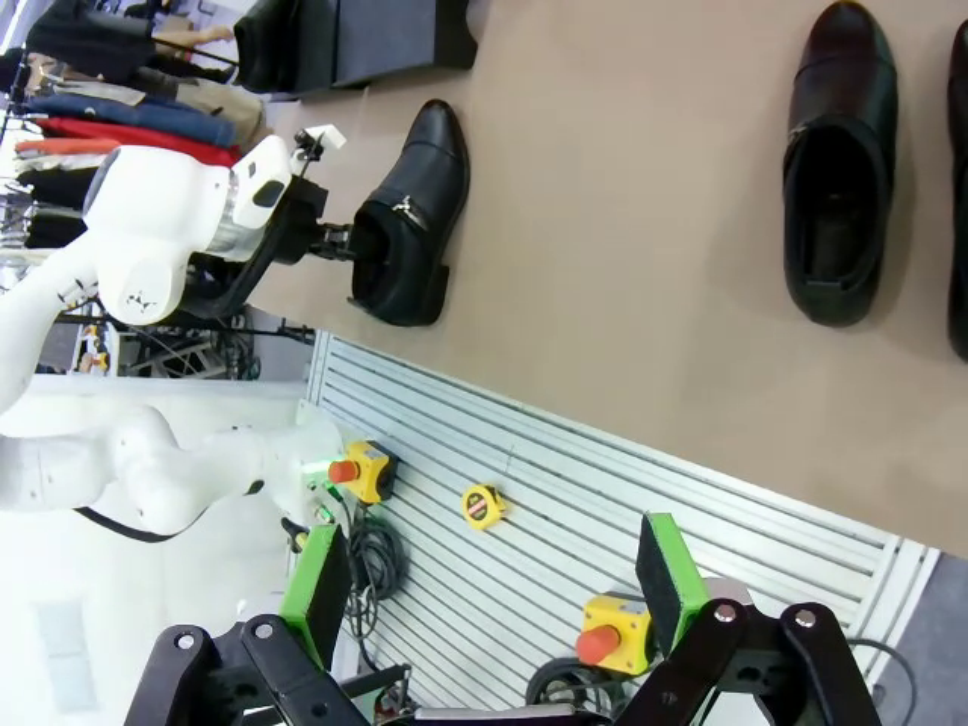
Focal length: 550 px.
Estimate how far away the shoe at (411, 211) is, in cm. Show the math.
Physical size ≈ 10.3 cm
Opposite edges: (366, 201), (456, 221)
Size in pixels = sqrt((456 - 366)^2 + (221 - 201)^2) = 92 px
Depth = focal length * physical size / size in pixels = 550 * 10.3 / 92 = 61.6 cm
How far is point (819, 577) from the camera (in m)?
0.461
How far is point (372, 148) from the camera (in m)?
0.727
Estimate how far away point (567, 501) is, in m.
0.672
